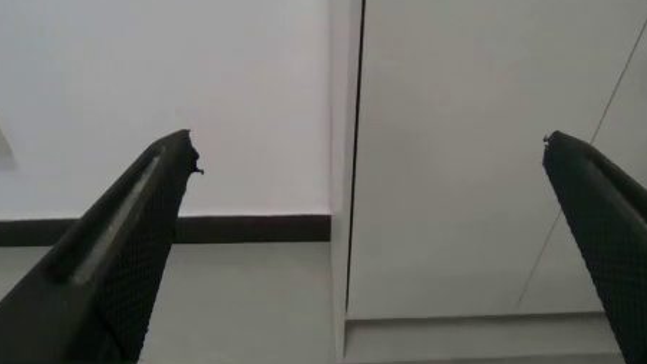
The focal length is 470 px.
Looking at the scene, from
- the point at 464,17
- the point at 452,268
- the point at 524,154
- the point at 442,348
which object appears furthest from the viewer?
the point at 442,348

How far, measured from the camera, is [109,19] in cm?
56.4

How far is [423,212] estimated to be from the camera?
46.6 cm

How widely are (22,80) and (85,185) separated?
0.180 meters

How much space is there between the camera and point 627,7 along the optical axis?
0.334 m

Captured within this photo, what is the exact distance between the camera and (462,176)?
1.430 ft

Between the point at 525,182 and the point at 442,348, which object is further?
the point at 442,348

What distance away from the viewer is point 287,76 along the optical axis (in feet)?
2.033

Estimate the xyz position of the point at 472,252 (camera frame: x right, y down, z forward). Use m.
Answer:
(0.163, 0.078, 0.515)

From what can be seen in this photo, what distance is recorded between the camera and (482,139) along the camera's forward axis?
40.7cm

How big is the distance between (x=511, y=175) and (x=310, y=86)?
0.985 ft

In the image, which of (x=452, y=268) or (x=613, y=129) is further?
(x=452, y=268)

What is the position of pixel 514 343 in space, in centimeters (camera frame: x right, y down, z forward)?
(28.4, 24.1, 69.9)

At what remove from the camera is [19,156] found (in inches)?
26.96

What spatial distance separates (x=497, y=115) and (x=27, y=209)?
72.0 cm

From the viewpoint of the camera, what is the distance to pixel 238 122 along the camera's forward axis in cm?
66.4

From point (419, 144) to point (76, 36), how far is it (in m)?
0.451

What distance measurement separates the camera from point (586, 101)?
387mm

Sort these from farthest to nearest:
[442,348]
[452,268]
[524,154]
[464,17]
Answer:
[442,348]
[452,268]
[524,154]
[464,17]

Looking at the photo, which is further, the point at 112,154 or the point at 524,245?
the point at 112,154

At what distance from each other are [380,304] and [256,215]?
28.9cm

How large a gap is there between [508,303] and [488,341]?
0.132m

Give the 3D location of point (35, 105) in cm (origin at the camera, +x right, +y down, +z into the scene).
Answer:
(-39.2, -10.5, 63.2)
